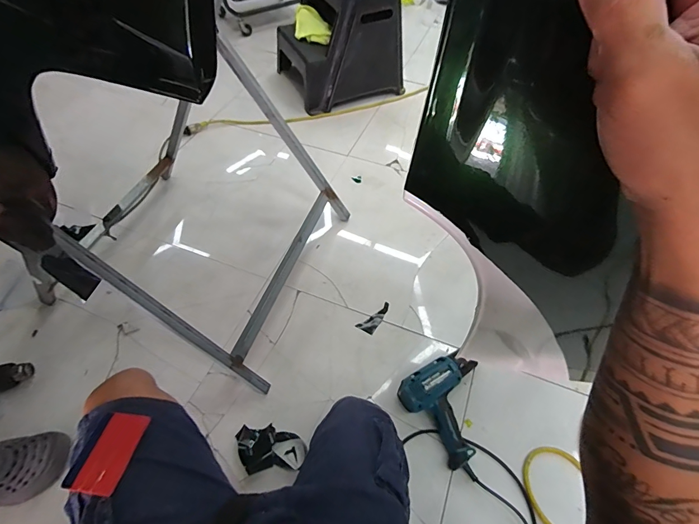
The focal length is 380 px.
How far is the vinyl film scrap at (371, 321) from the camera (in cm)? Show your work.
Edges: (356, 328), (389, 303)
True size ~ 10.8 cm
Size in pixels = sqrt((389 - 356)**2 + (328 - 303)**2) = 41 px
Depth = focal length * true size / size in pixels = 380 * 10.8 / 41 = 100.1 cm
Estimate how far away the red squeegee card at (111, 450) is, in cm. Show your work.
Edges: (128, 413), (84, 494)
True size ~ 12.5 cm
Size in pixels = sqrt((128 - 84)**2 + (494 - 413)**2) = 92 px
Depth = focal length * true size / size in pixels = 380 * 12.5 / 92 = 51.6 cm
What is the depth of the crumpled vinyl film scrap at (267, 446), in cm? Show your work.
Edges: (237, 449), (307, 449)
True size ~ 14.8 cm
Size in pixels = 307 - 237 = 70 px
Depth = focal length * true size / size in pixels = 380 * 14.8 / 70 = 80.3 cm
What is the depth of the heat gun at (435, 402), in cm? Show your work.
Edges: (454, 351), (453, 470)
True size ~ 26.8 cm
Size in pixels = sqrt((454 - 453)**2 + (470 - 351)**2) = 119 px
Depth = focal length * true size / size in pixels = 380 * 26.8 / 119 = 85.6 cm
